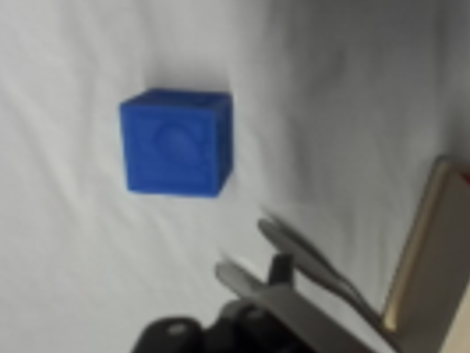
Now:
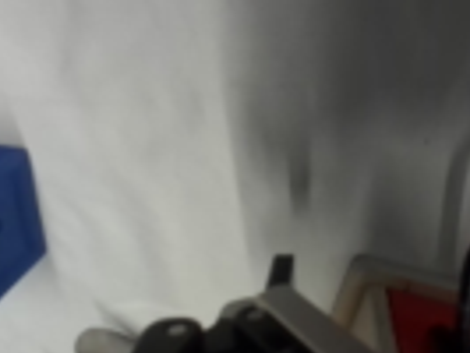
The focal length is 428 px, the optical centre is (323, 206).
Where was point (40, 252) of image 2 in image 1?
[231, 168]
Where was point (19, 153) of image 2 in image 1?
[228, 96]
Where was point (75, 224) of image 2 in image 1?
[256, 146]
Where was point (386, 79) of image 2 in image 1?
[458, 35]
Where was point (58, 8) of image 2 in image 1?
[267, 4]
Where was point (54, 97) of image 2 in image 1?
[256, 59]
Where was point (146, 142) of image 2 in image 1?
[309, 85]
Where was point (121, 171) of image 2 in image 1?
[291, 106]
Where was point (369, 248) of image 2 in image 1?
[447, 151]
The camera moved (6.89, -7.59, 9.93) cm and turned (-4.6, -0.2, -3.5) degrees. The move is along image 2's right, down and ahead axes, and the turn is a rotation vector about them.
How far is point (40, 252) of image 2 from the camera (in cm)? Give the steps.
Same point in image 1: (231, 168)
Lens distortion: small
With the camera's turn undone = (231, 168) rotated by (4.6, 0.2, 3.5) degrees = (235, 128)
Parallax in x = 235 - 40 = 195 px
Pixels from centre = 235 - 323 = -88 px
Depth = (focal length * move right - pixels from centre * move ahead) / parallax = (428 * 6.89 - (-88) * 9.93) / 195 = (2948.92 - (-873.84)) / 195 = 3822.76 / 195 = 19.6 cm
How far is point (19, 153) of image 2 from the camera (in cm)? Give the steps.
Same point in image 1: (228, 96)
Lens distortion: small
With the camera's turn undone = (228, 96) rotated by (4.6, 0.2, 3.5) degrees = (235, 53)
Parallax in x = 235 - 19 = 216 px
Pixels from centre = 235 - 323 = -88 px
Depth = (focal length * move right - pixels from centre * move ahead) / parallax = (428 * 6.89 - (-88) * 9.93) / 216 = (2948.92 - (-873.84)) / 216 = 3822.76 / 216 = 17.7 cm
